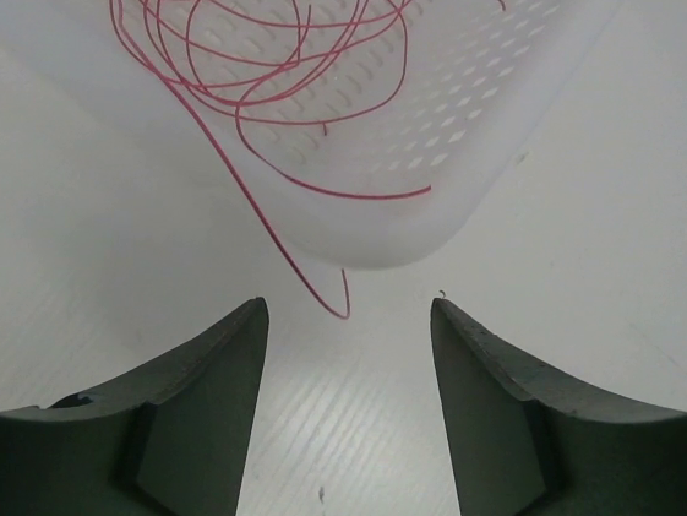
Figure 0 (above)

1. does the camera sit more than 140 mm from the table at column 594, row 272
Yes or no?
yes
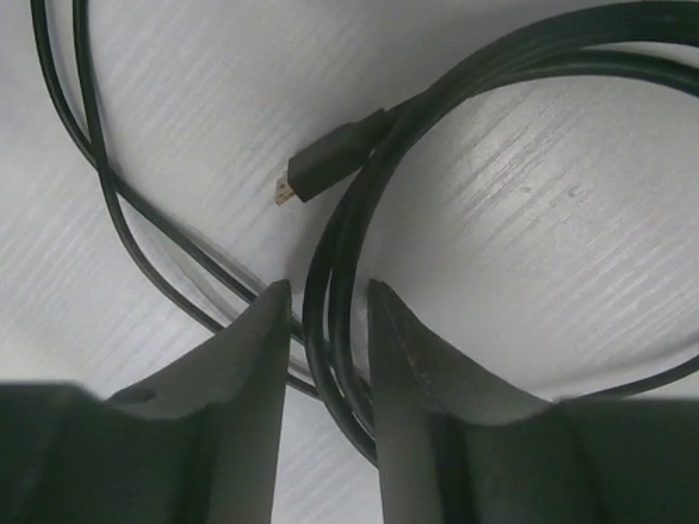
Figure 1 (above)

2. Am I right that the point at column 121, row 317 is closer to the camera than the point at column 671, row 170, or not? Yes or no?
no
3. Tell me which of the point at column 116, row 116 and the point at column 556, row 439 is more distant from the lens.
point at column 116, row 116
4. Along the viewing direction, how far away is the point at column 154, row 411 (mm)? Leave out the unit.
68
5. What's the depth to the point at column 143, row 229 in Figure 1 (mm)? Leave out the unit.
150
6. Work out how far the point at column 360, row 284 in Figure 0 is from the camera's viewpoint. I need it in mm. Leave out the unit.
244
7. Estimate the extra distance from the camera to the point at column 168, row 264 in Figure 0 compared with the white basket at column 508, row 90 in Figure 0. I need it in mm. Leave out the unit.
72
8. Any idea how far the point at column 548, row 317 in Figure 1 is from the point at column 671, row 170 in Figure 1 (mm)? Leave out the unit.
47
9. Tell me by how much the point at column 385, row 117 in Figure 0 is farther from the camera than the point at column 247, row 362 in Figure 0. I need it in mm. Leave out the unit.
100
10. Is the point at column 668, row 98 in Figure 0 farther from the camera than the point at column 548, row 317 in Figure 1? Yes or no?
yes
